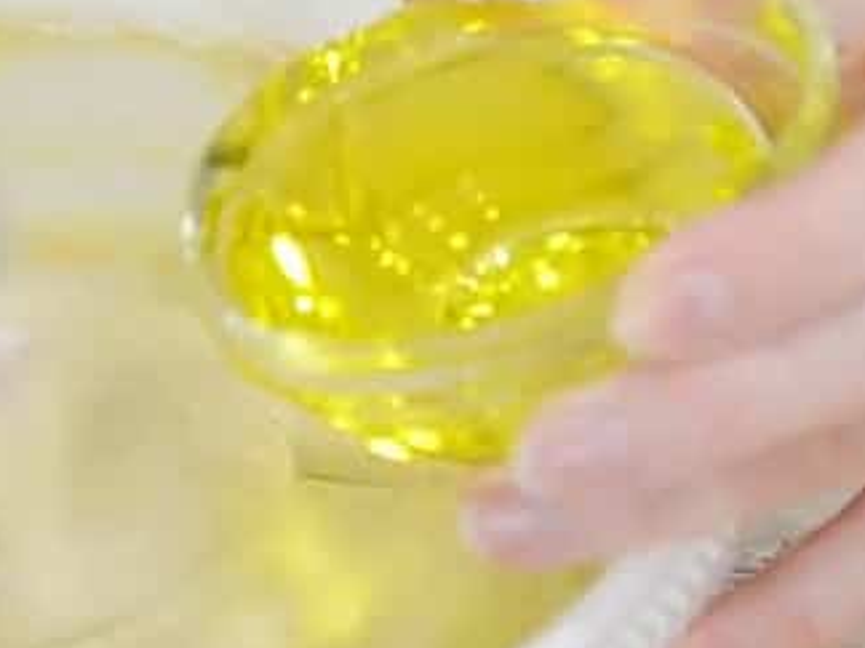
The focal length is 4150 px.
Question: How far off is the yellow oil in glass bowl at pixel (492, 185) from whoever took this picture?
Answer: 62.9 centimeters.

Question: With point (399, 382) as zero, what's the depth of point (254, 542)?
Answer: 10.3 centimeters.

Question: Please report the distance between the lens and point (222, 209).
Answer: 61.1 centimeters.

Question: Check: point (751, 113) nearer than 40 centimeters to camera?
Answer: No.

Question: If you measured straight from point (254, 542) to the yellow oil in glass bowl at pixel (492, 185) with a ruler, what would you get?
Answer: 7.6 centimeters.

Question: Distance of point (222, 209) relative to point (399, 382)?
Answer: 6.3 centimeters.

